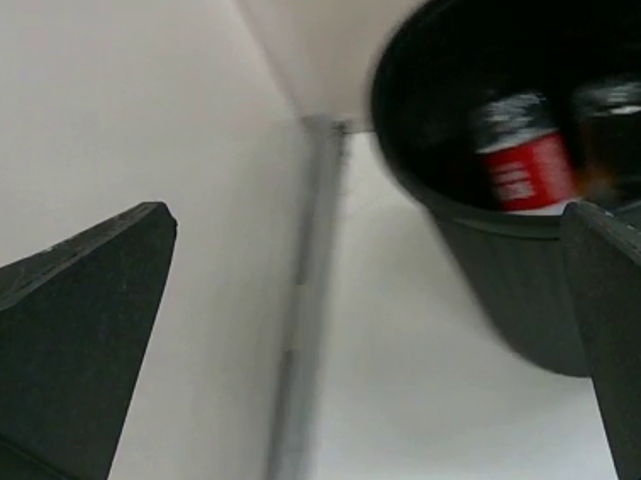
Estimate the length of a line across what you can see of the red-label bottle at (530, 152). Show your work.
Real span ≈ 6.1 cm
Endpoints: (487, 165), (561, 143)
Span in the image = √((561 − 487)² + (165 − 143)²) = 77 px
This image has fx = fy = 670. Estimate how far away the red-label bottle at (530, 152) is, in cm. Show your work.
Depth = focal length × real span ÷ span in the image = 670 × 6.1 ÷ 77 = 53.1 cm
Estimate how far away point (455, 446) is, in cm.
53.9
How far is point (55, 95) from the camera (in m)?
0.407
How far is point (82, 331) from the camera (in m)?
0.104
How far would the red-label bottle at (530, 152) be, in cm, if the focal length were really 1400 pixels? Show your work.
Depth = focal length × real span ÷ span in the image = 1400 × 6.1 ÷ 77 = 110.9 cm
